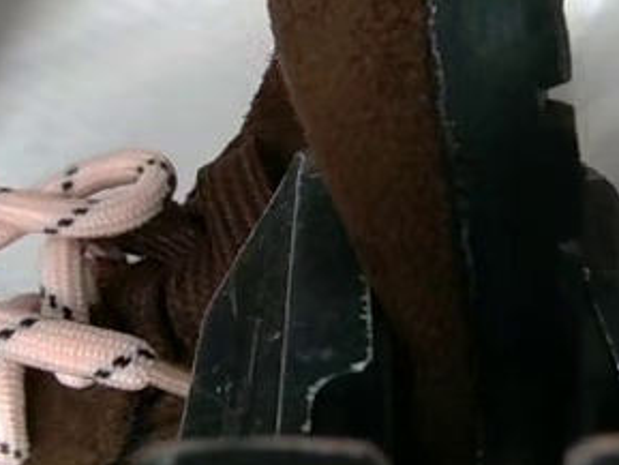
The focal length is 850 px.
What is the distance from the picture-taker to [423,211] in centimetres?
6.2

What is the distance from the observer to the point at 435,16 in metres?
0.059

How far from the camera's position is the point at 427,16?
59mm

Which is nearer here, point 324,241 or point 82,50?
point 324,241

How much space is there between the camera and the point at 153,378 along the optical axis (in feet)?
0.303

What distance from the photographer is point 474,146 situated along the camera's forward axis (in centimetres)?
6.0

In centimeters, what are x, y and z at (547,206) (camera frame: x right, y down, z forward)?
(1.8, -0.2, 6.4)

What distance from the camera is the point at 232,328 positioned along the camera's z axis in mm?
70

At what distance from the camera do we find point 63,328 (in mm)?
96

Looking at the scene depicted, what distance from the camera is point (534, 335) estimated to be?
0.213 ft

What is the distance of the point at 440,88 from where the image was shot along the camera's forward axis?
0.059 m

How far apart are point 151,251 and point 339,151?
47mm

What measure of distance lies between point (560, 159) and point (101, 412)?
0.059 m

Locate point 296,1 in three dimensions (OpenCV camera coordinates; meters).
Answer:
(-0.001, -0.019, 0.067)

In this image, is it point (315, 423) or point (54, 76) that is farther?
point (54, 76)

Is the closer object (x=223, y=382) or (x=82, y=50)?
(x=223, y=382)

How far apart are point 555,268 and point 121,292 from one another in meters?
0.057

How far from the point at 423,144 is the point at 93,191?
0.166 ft

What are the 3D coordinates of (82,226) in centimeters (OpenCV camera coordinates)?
(-2.5, -0.1, 9.8)
